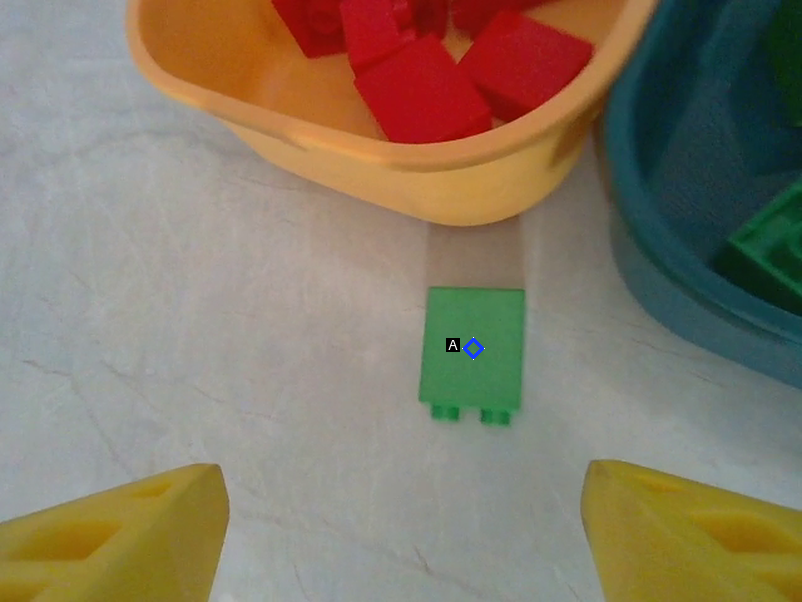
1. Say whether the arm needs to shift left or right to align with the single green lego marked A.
right
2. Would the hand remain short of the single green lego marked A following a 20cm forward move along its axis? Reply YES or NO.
NO
